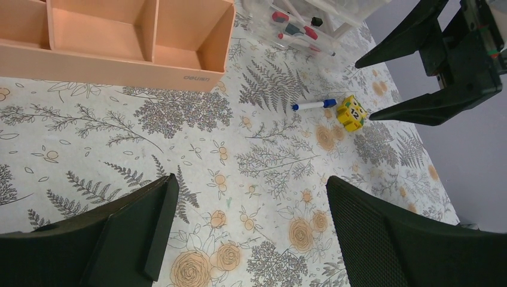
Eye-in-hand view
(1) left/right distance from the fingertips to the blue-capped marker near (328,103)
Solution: 5.2 inches to the right
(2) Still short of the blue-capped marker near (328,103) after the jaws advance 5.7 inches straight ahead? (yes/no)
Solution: Yes
